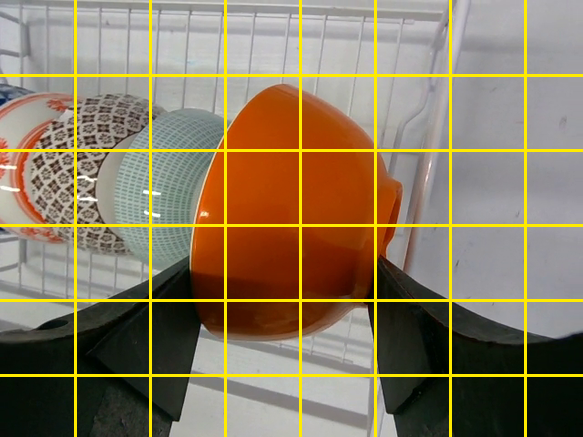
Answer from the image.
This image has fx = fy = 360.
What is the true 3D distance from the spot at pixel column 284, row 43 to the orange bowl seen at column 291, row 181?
22.6 cm.
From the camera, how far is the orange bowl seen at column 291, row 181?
11.5 cm.
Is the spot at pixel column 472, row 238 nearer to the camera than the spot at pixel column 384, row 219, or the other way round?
The spot at pixel column 384, row 219.
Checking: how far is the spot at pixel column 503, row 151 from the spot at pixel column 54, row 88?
42.0 cm.
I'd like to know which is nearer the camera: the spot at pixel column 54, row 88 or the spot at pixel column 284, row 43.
The spot at pixel column 284, row 43.
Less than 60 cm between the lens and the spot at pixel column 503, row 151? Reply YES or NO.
YES.
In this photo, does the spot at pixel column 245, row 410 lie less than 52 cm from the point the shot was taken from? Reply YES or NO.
YES.
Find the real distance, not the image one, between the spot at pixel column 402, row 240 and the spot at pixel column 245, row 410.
23.4 cm.
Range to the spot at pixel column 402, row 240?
30.2 cm.
